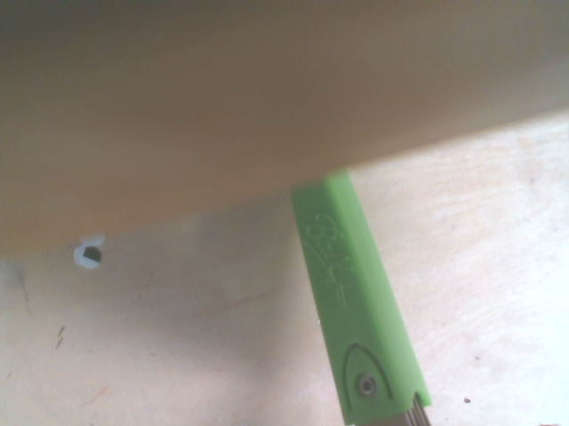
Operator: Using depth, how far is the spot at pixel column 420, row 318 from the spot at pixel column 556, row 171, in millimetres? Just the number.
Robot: 71
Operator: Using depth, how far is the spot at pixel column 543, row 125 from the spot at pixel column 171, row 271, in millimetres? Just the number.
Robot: 142
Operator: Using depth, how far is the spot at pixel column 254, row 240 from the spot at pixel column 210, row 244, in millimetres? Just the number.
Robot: 16
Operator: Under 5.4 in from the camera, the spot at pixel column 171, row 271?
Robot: No
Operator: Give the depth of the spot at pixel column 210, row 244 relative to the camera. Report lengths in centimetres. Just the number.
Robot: 19.4
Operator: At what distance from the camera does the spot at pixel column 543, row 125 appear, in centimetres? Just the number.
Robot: 19.2
